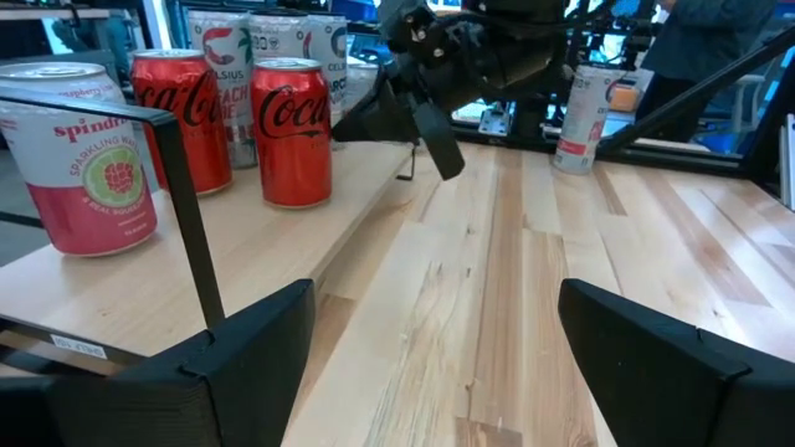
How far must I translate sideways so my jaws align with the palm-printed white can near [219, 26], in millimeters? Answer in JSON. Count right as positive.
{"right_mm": -179}
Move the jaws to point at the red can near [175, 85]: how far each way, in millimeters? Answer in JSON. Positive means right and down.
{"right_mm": -196, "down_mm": -54}
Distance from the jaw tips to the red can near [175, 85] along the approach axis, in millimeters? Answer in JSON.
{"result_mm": 251}
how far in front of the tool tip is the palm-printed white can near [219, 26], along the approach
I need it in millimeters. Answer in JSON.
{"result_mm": 311}
